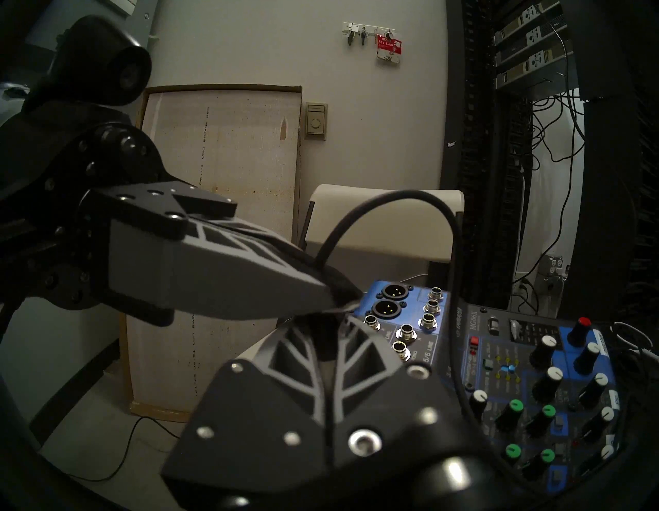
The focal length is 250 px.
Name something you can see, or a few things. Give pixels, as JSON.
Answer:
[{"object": "aux cable", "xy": [392, 199]}]

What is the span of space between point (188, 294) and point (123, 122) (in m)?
0.076

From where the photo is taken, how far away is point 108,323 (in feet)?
3.243

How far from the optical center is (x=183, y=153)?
83.9cm

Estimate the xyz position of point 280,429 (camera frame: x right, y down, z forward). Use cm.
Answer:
(-1.1, 4.3, 5.5)

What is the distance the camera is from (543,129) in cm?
86.2

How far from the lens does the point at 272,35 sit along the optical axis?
2.878ft

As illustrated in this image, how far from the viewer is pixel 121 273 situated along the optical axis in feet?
0.245

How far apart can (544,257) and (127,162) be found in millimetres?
1591

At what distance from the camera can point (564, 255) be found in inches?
45.21

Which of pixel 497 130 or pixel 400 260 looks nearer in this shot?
pixel 497 130

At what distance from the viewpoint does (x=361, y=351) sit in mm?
86

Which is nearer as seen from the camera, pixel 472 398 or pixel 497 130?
pixel 472 398

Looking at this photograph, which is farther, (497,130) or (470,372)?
(497,130)

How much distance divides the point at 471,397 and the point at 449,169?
38.86 inches

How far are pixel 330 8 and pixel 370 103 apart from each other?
43.6 cm

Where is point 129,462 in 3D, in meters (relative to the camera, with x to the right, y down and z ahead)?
(-0.618, 0.673, 0.577)

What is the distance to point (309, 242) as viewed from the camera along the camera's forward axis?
2.633ft
